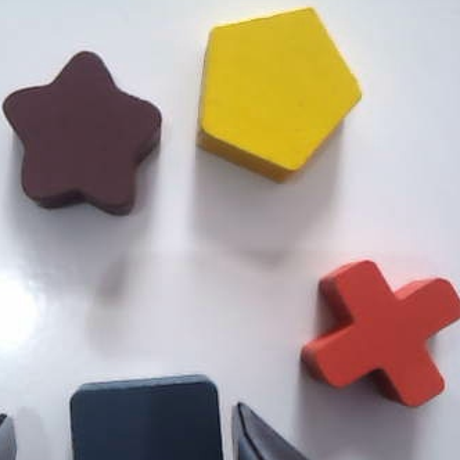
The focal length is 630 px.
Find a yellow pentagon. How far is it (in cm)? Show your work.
Pixel: (276, 87)
Edge pixels: (201, 94), (360, 94)
Size in the image = 360 − 201 = 159 px
True size ≈ 3.6 cm
Distance = focal length × true size / size in the image = 630 × 3.6 / 159 = 14.3 cm
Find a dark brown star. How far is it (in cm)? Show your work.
Pixel: (83, 130)
Edge pixels: (20, 88), (137, 191)
Size in the image = √((137 − 20)² + (191 − 88)²) = 156 px
True size ≈ 3.4 cm
Distance = focal length × true size / size in the image = 630 × 3.4 / 156 = 13.7 cm
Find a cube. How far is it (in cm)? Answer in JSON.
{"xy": [150, 455], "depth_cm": 13.4}
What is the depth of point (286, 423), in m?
0.153
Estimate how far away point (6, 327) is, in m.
0.151
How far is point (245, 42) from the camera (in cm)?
14.1
